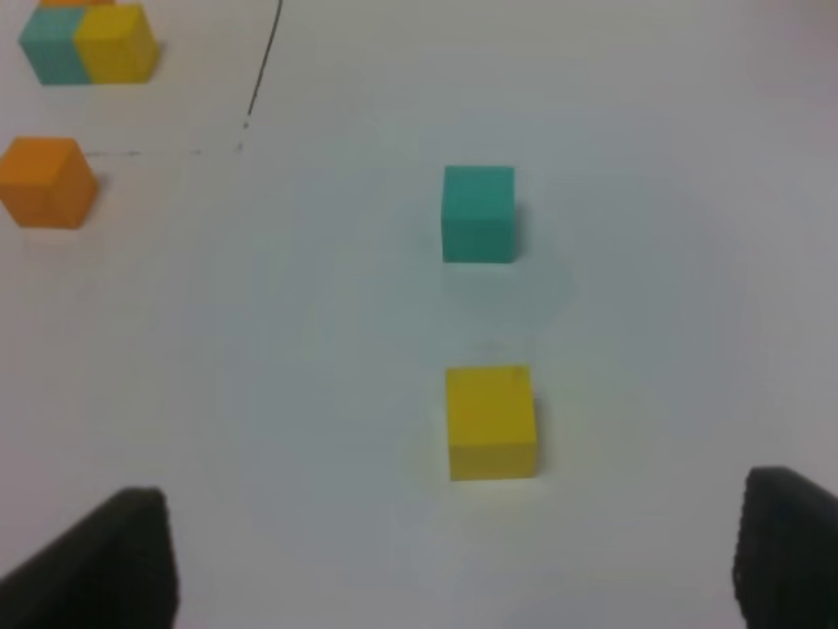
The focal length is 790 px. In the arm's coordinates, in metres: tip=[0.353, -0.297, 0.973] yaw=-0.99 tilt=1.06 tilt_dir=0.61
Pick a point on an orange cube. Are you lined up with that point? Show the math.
Orange cube: at (46, 181)
Spot straight below the gripper: below the picture
Error right in the picture ≈ -0.224 m
Error up in the picture ≈ 0.297 m
Picture right, in the arm's axes = (cos(yaw), sin(yaw)) = (cos(-0.99), sin(-0.99)) = (0.549, -0.836)
Picture up, in the arm's axes = (-sin(yaw), cos(yaw)) = (0.836, 0.549)
Move = error right × picture right + error up × picture up = -0.224 × (0.549, -0.836) + 0.297 × (0.836, 0.549) = (0.125, 0.350) m
New position = tip + move = (0.353, -0.297) + (0.125, 0.350) = (0.478, 0.053) m
Length of the move = √(0.125² + 0.350²) = 0.372 m
Lined up (within 0.02 m)? 0.372 ≥ 0.02, so no
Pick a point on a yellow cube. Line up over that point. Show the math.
Yellow cube: at (491, 419)
Spot straight below the gripper: below the picture
Error right in the picture ≈ 0.020 m
Error up in the picture ≈ 0.135 m
Picture right, in the arm's axes = (cos(yaw), sin(yaw)) = (cos(-0.99), sin(-0.99)) = (0.549, -0.836)
Picture up, in the arm's axes = (-sin(yaw), cos(yaw)) = (0.836, 0.549)
Move = error right × picture right + error up × picture up = 0.020 × (0.549, -0.836) + 0.135 × (0.836, 0.549) = (0.124, 0.057) m
New position = tip + move = (0.353, -0.297) + (0.124, 0.057) = (0.477, -0.240) m
Length of the move = √(0.124² + 0.057²) = 0.136 m
Lined up before moving (within 0.02 m)? 0.136 ≥ 0.02, so no
